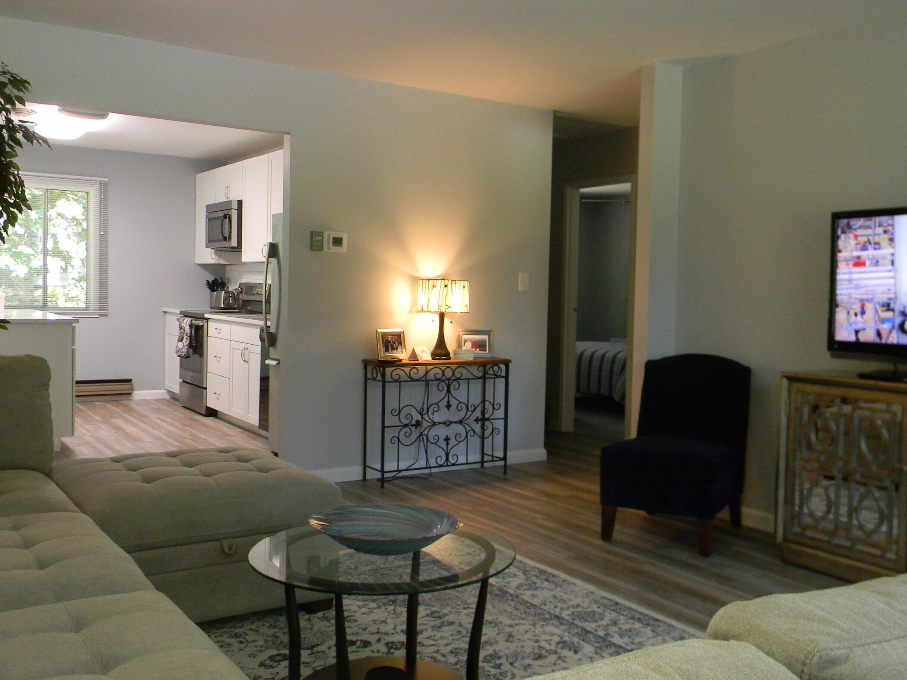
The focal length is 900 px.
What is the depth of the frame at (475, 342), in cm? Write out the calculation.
Opposite edges: (458, 343), (493, 343)
Physical size ≈ 21.8 cm
Apparent size = 493 − 458 = 35 px
Distance = focal length × physical size ÷ apparent size = 900 × 21.8 ÷ 35 = 560.6 cm
